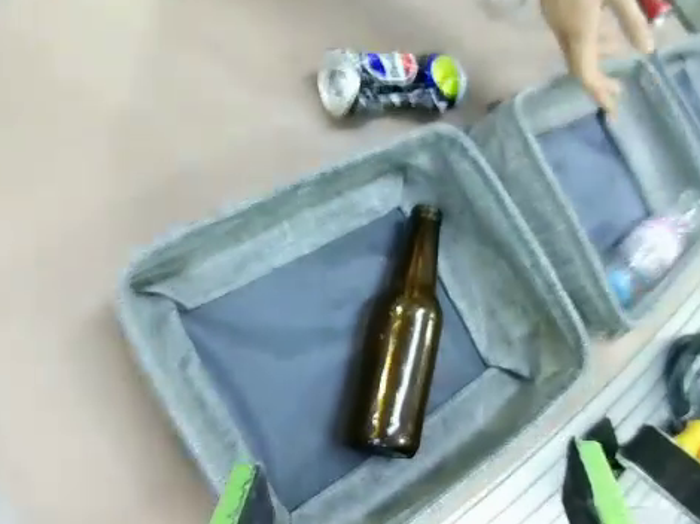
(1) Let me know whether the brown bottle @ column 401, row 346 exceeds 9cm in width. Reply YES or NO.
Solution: NO
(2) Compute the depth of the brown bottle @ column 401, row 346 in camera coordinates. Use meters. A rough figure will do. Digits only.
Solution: 0.37
